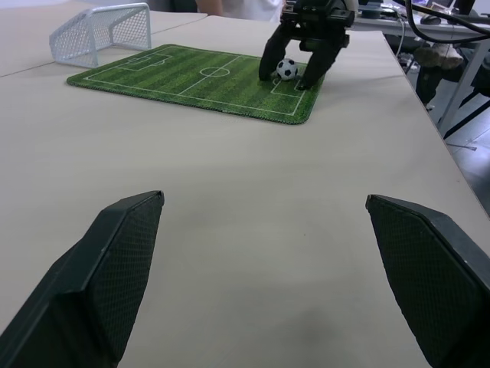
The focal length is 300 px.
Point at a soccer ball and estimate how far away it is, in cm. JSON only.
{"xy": [286, 69], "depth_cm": 31.5}
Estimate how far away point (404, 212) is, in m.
0.08
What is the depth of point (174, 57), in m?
0.38
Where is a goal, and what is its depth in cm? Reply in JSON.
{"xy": [121, 26], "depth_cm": 37.2}
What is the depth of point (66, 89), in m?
0.27
